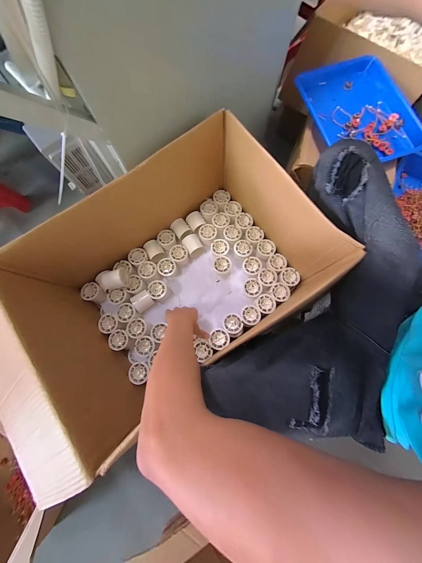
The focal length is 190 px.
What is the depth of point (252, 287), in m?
0.561
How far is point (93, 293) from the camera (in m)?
0.576
